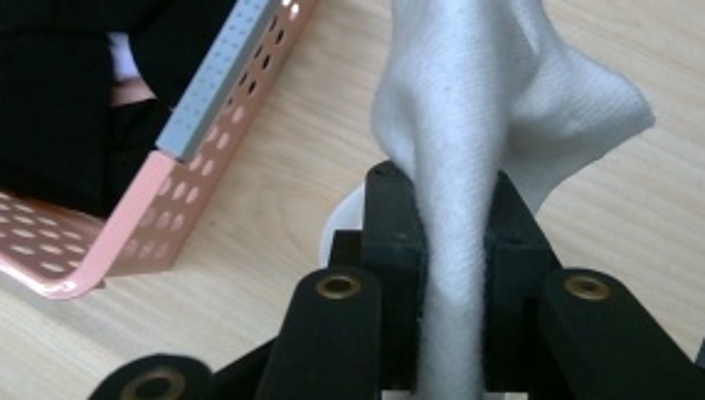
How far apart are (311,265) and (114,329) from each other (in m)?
0.105

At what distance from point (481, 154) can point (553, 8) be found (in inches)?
9.34

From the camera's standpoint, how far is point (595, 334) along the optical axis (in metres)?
0.060

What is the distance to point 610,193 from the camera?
25.7 cm

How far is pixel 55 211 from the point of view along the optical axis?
284 millimetres

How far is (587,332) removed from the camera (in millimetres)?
61

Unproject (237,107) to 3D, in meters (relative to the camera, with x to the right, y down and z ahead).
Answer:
(-0.054, -0.044, 0.256)

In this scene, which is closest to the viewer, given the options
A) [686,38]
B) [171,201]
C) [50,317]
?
[171,201]

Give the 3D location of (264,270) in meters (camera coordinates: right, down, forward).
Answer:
(-0.043, 0.035, 0.275)

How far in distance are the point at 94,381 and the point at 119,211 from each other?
0.124 meters

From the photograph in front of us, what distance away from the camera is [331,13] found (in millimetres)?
289

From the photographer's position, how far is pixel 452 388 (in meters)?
0.077

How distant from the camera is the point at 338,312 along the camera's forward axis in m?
0.066

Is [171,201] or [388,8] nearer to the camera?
[171,201]

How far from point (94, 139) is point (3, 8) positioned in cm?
9.7

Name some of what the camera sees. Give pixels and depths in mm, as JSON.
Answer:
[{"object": "white sock", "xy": [481, 107], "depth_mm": 75}]

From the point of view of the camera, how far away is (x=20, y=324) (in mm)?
289

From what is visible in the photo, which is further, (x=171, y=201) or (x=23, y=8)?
(x=23, y=8)
